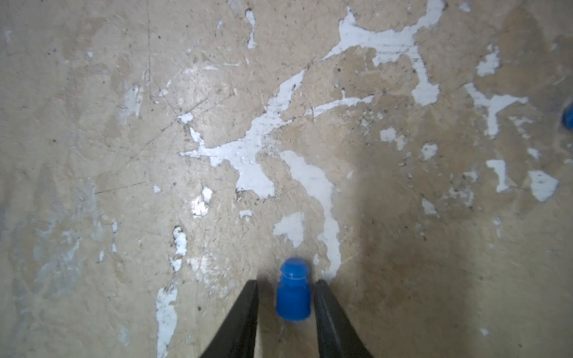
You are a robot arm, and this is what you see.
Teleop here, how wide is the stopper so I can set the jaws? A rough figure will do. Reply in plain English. Probably around 15 millimetres.
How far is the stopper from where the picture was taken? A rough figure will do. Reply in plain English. Its depth is about 87 millimetres.
